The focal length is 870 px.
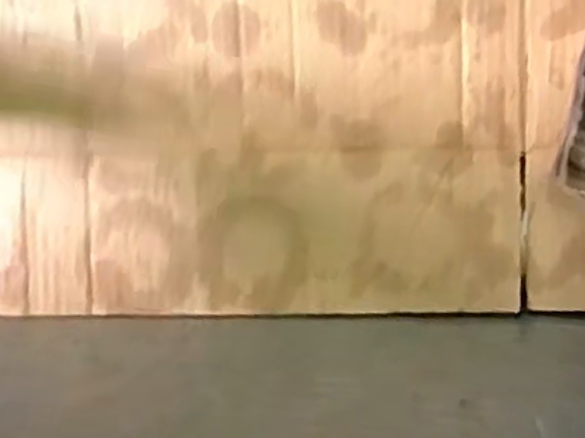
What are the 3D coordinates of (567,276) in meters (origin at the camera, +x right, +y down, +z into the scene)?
(0.203, 0.044, 0.621)

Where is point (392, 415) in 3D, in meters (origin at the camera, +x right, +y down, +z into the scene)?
(0.052, 0.101, 0.450)

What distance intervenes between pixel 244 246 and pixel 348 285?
8.1 centimetres

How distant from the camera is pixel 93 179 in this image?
67.4 cm

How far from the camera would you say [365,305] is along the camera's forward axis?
2.109 feet

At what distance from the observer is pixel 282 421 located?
44.9 centimetres

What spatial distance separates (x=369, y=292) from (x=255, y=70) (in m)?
0.181

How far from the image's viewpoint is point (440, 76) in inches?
24.31

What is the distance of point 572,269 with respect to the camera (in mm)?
619

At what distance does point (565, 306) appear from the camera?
24.51 inches

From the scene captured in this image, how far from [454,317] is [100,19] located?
336mm

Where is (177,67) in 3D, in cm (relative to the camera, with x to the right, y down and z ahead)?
(-8.0, -11.0, 65.0)

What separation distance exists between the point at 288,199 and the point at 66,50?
192 millimetres

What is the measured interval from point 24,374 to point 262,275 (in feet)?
0.575

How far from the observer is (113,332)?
25.29 inches

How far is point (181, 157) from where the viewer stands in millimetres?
660

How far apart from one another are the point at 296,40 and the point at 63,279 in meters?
0.246

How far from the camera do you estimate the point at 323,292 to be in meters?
0.646
